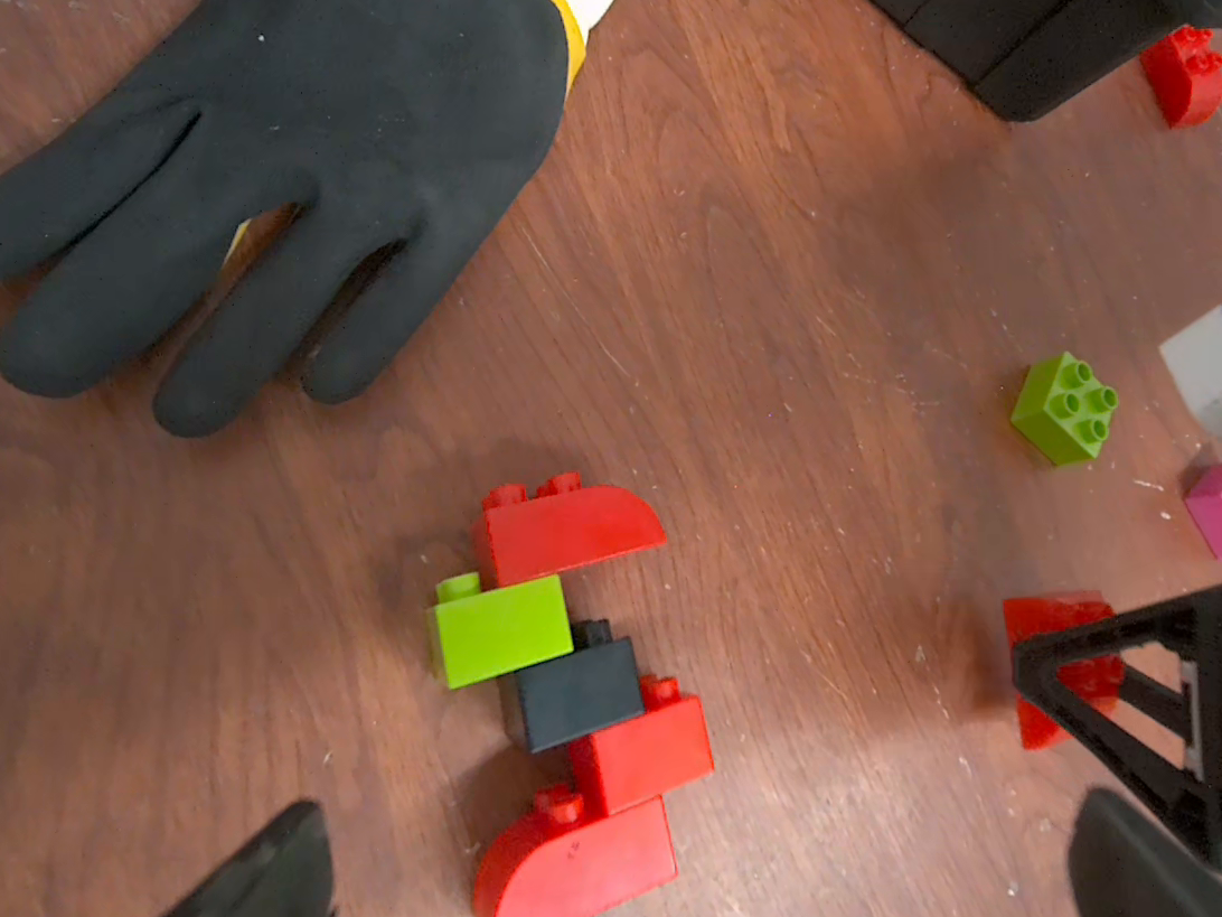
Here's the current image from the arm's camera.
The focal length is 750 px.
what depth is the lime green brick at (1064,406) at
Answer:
Roughly 30.6 cm.
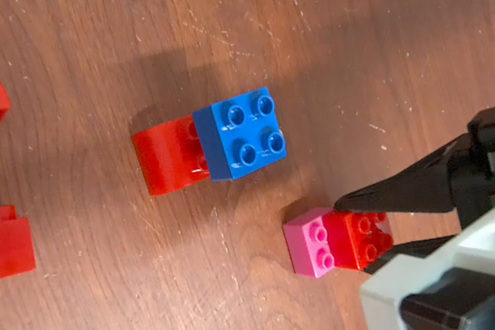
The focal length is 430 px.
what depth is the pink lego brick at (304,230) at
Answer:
Roughly 25.6 cm.
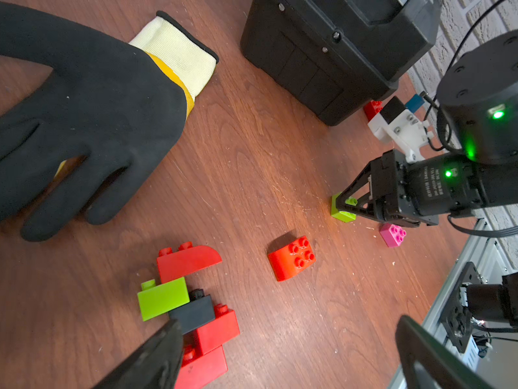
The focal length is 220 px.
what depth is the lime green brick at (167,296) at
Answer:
Roughly 16.3 cm.
